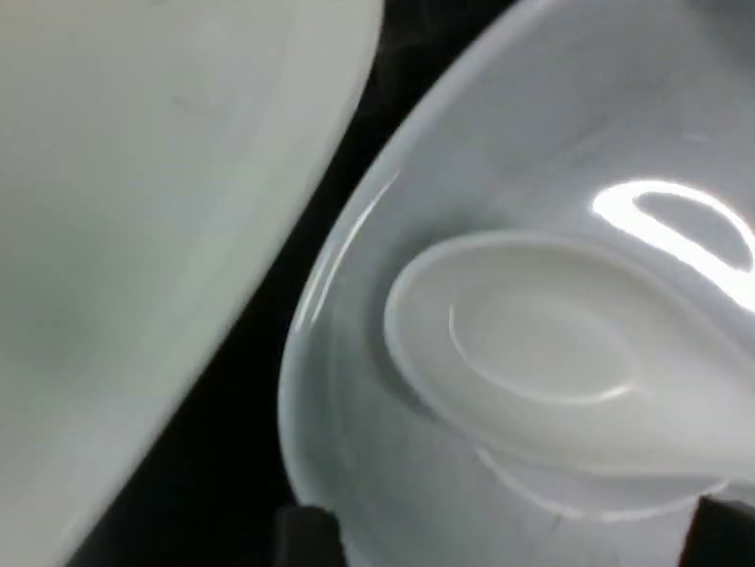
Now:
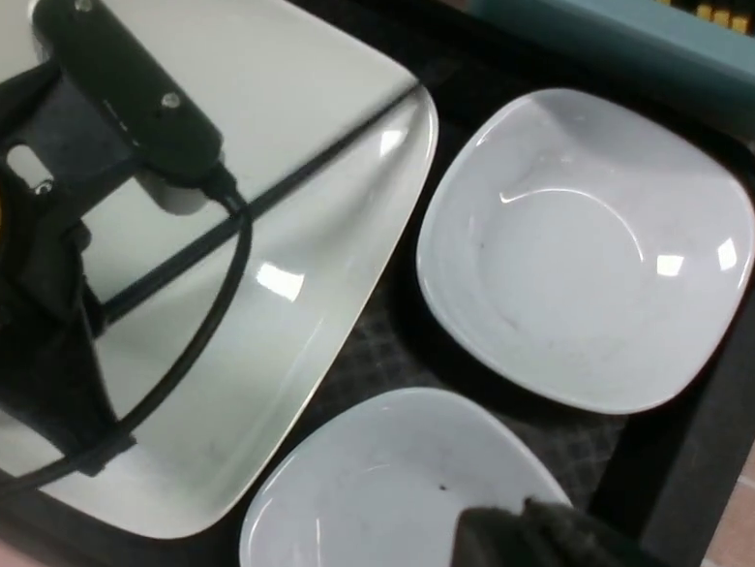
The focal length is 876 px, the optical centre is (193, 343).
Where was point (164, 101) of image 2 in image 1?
moved
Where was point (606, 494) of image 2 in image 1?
out of view
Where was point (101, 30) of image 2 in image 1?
moved
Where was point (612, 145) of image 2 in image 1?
out of view
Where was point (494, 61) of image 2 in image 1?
out of view
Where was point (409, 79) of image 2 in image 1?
out of view
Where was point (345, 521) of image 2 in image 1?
out of view
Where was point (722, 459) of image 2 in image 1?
out of view
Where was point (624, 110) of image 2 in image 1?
out of view
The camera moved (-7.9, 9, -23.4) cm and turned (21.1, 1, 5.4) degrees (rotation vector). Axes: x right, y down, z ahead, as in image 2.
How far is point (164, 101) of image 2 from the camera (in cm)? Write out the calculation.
In image 1: it moved, so can't triangulate
Depth ≈ 25.3 cm
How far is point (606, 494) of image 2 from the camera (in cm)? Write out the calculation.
In image 1: out of view, so can't triangulate
Depth ≈ 37.1 cm
